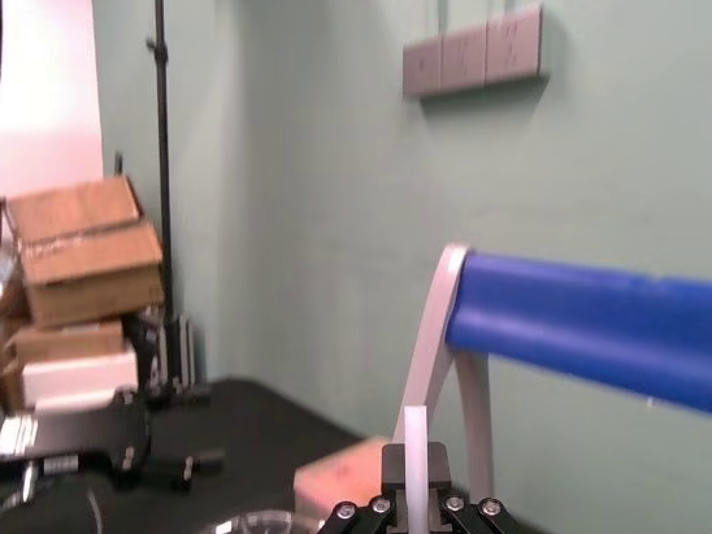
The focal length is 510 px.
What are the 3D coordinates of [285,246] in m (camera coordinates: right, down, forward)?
(-0.175, -0.051, 1.292)

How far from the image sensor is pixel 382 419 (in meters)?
1.062

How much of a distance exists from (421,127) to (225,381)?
0.554 meters

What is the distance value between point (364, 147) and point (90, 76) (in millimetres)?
1905

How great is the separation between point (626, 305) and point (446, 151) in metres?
0.624

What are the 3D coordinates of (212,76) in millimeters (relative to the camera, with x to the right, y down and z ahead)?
(-414, -553, 1508)

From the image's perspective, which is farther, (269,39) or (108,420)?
(269,39)

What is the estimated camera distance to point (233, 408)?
0.749m

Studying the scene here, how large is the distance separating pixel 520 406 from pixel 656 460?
0.676 feet

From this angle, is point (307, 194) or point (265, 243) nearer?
point (307, 194)

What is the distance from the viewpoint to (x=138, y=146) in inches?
81.57

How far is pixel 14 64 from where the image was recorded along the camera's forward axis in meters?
2.204

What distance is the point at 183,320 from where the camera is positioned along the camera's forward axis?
5.558ft

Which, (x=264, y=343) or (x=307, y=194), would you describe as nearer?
(x=307, y=194)

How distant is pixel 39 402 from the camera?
1.544 metres

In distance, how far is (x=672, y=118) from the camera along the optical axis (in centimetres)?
60.1

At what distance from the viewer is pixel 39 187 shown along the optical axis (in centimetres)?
232.9
